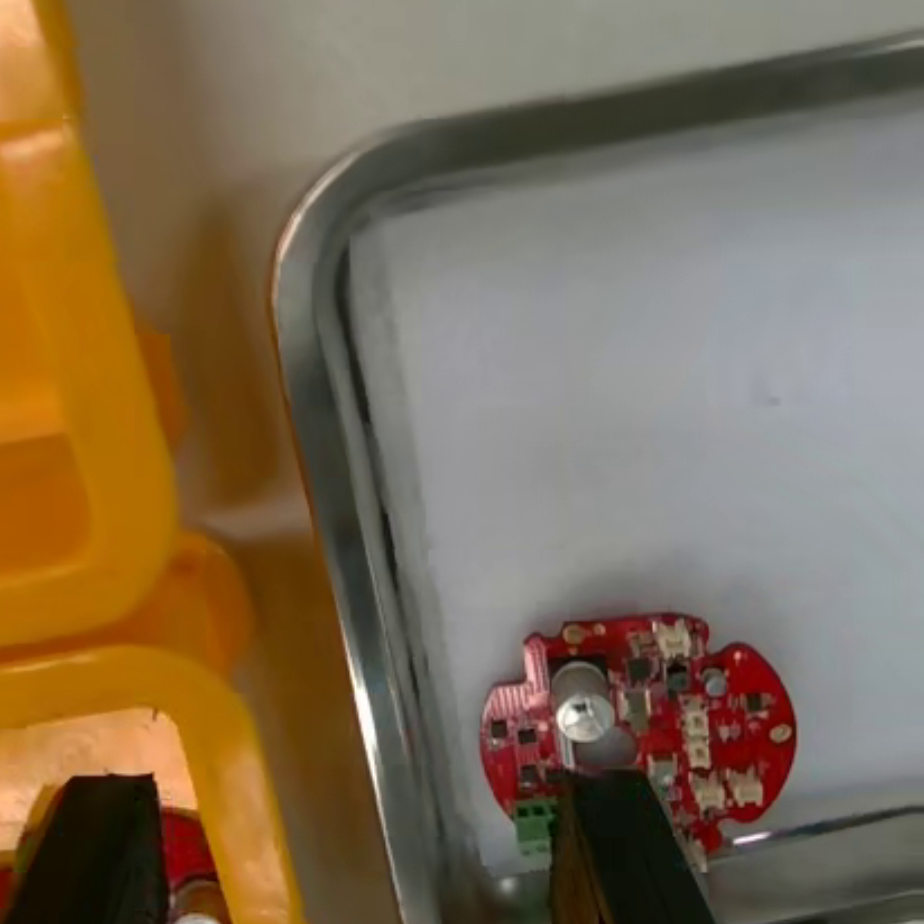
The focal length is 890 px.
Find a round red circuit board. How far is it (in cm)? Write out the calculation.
Location: (727, 732)
Edges: (481, 734), (795, 734)
Apparent size = 795 − 481 = 314 px
Real size ≈ 9.0 cm
Depth = focal length × real size / apparent size = 890 × 9.0 / 314 = 25.5 cm
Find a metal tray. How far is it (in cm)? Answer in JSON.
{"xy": [855, 842], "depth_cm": 27.8}
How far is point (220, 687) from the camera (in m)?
0.18
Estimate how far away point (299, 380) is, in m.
0.20
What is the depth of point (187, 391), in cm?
22.7
